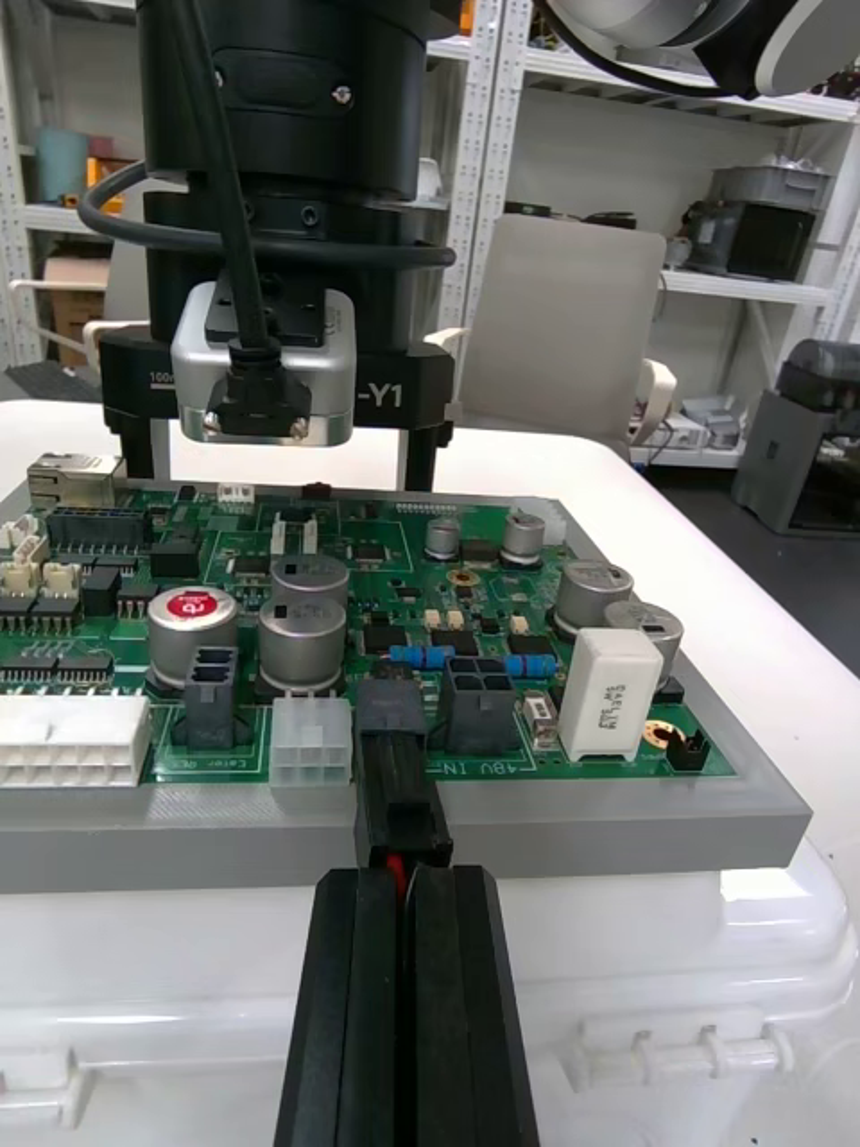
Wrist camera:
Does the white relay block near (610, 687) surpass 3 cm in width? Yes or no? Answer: no
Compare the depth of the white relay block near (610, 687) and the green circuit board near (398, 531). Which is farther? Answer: green circuit board
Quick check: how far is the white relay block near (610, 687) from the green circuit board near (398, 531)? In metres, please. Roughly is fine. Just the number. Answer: 0.11
